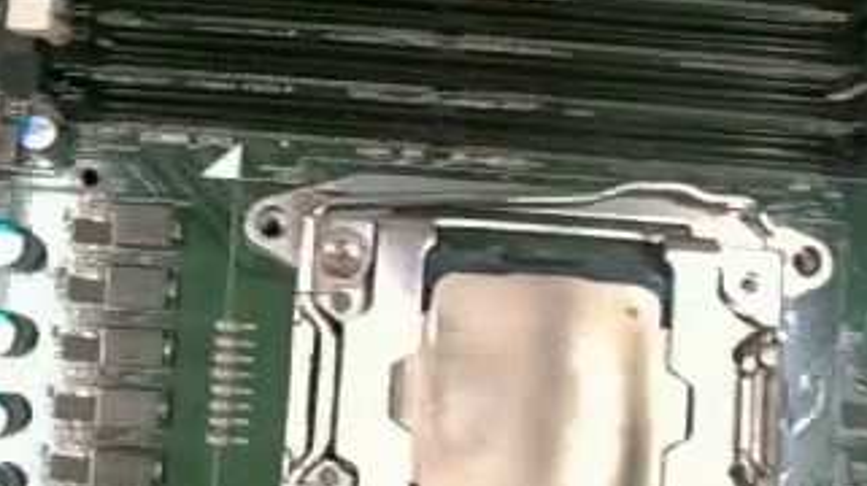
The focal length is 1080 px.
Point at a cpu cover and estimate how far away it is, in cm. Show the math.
Position in the image: (347, 382)
Edge pixels: (289, 392), (780, 415)
Span in pixels = √((780 − 289)² + (415 − 392)²) = 492 px
True span ≈ 8.3 cm
Depth = focal length × true span ÷ span in pixels = 1080 × 8.3 ÷ 492 = 18.2 cm
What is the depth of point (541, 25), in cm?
18.9
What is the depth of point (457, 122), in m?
0.188
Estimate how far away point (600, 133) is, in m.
0.188
